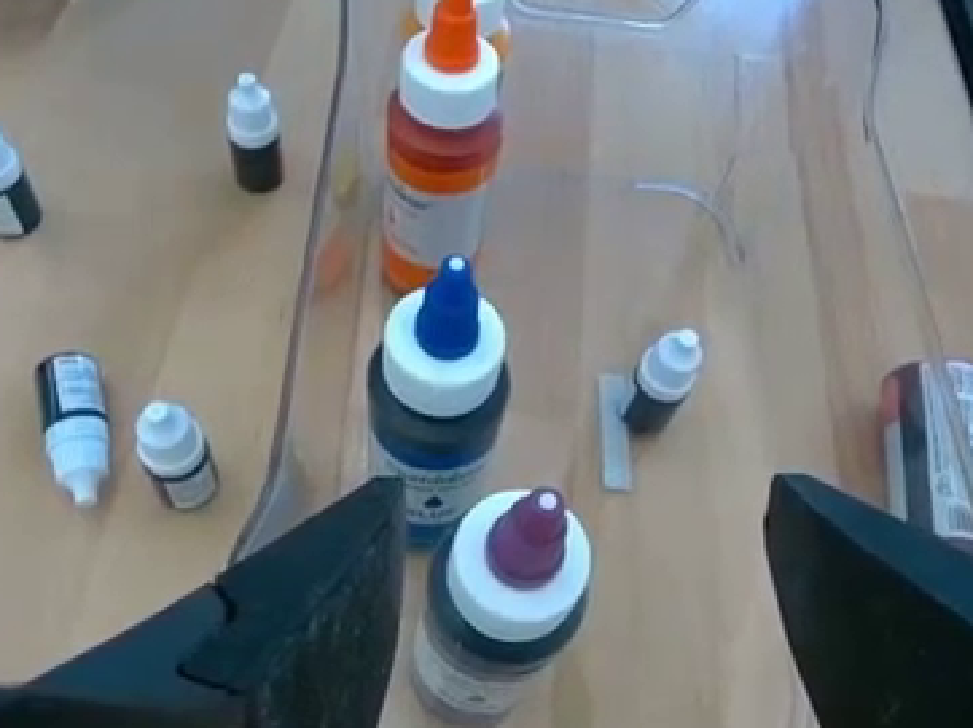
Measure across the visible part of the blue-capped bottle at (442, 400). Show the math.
Actual size ≈ 3.2 cm
Endpoints: (370, 405), (507, 397)
Size in the image = √((507 − 370)² + (405 − 397)²) = 137 px
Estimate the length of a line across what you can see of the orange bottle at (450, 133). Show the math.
Actual size ≈ 3.3 cm
Endpoints: (387, 131), (497, 135)
Size in the image = √((497 − 387)² + (135 − 131)²) = 110 px
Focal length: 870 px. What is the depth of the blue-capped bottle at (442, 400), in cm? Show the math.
Depth = focal length × actual size ÷ size in the image = 870 × 3.2 ÷ 137 = 20.3 cm
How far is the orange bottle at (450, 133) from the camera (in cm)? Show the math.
Depth = focal length × actual size ÷ size in the image = 870 × 3.3 ÷ 110 = 26.1 cm
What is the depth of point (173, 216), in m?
0.327
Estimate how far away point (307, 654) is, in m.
0.071
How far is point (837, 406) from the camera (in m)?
0.319
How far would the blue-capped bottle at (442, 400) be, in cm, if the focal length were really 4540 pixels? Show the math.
Depth = focal length × actual size ÷ size in the image = 4540 × 3.2 ÷ 137 = 106.0 cm
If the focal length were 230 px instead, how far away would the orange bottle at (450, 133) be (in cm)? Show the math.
Depth = focal length × actual size ÷ size in the image = 230 × 3.3 ÷ 110 = 6.9 cm
